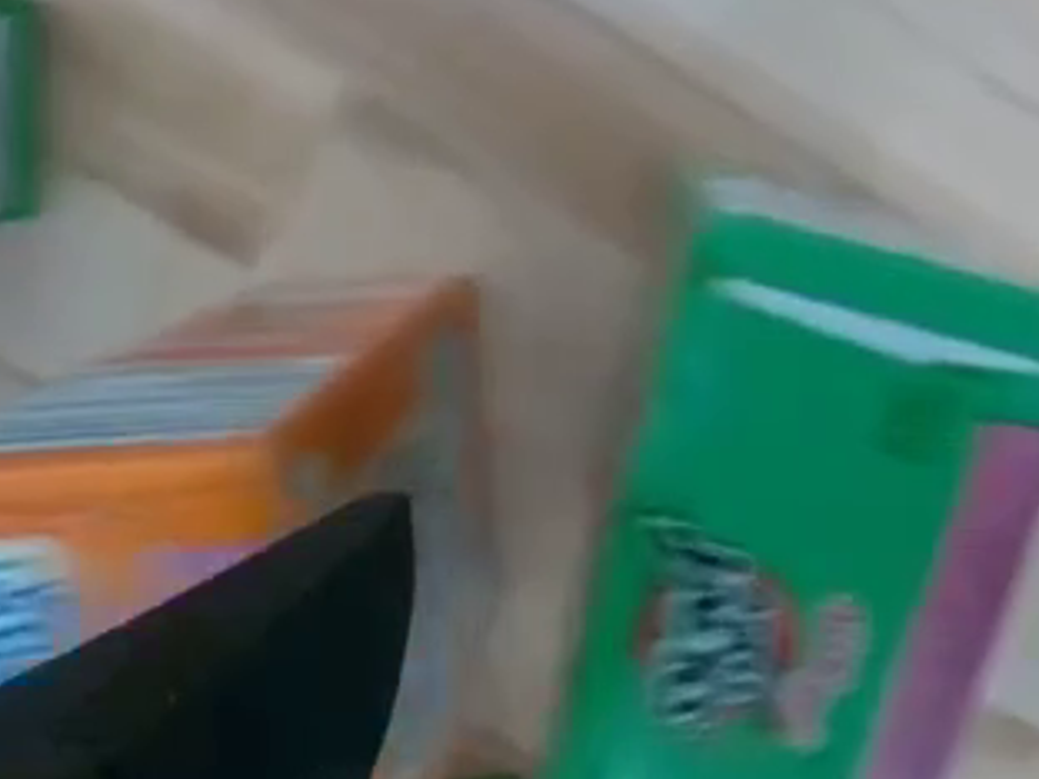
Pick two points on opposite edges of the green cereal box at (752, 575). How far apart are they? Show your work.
True size: about 4.0 cm
Edge pixels: (612, 528), (984, 655)
Size in pixels = sqrt((984 - 612)^2 + (655 - 528)^2) = 393 px
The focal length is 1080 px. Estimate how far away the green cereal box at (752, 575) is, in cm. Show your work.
Distance = focal length * true size / size in pixels = 1080 * 4.0 / 393 = 11.0 cm
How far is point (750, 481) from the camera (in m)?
0.104
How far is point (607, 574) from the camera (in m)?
0.108
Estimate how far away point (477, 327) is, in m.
0.219
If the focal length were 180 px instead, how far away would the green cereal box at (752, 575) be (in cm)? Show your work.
Distance = focal length * true size / size in pixels = 180 * 4.0 / 393 = 1.8 cm
